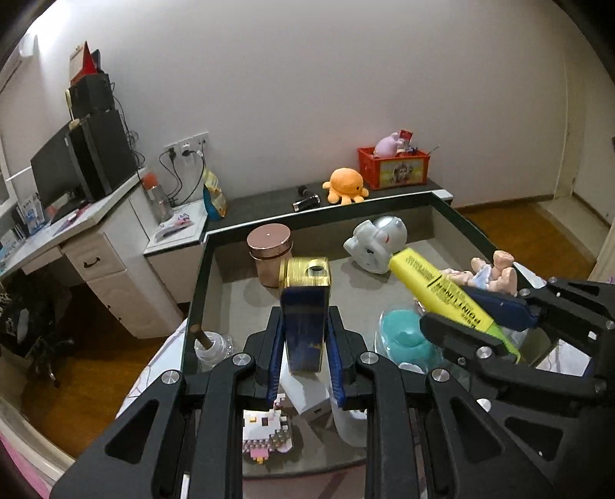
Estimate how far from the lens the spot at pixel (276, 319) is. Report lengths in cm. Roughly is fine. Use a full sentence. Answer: The depth of the spot at pixel (276, 319) is 11 centimeters.
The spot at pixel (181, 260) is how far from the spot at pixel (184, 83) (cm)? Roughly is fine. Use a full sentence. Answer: As the crow flies, the spot at pixel (184, 83) to the spot at pixel (181, 260) is 82 centimeters.
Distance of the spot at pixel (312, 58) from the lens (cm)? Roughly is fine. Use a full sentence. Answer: From where the picture was taken, the spot at pixel (312, 58) is about 81 centimeters away.
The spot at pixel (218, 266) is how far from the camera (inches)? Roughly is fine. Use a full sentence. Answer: In this image, the depth of the spot at pixel (218, 266) is roughly 10 inches.
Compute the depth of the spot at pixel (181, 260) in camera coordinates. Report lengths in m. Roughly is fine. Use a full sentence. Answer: The range from the camera to the spot at pixel (181, 260) is 0.92 meters.
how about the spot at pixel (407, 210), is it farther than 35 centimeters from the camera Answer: No.
